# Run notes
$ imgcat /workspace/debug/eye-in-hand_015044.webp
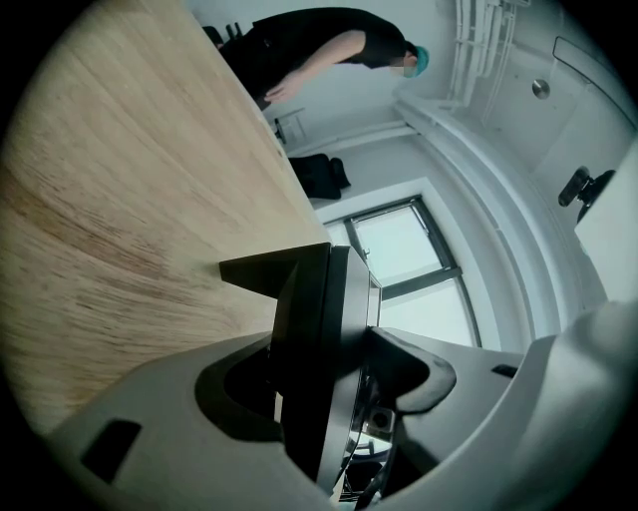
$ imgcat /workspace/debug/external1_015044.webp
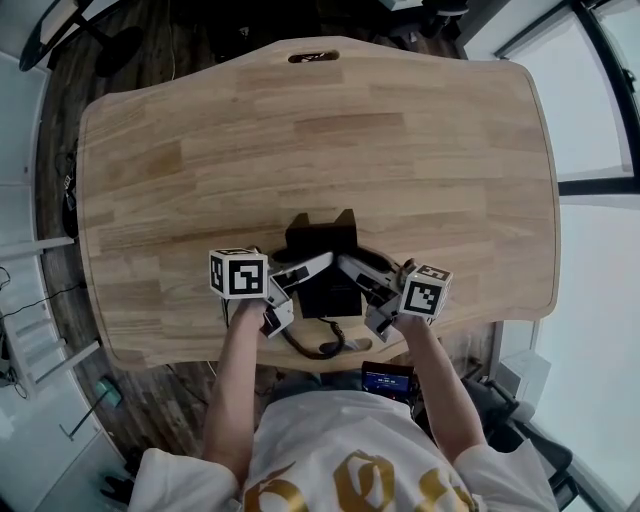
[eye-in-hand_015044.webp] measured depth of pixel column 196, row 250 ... 0.3 ft.
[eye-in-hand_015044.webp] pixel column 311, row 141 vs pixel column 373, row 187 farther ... Pixel column 311, row 141.
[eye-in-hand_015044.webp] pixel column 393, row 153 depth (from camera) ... 4.9 ft.
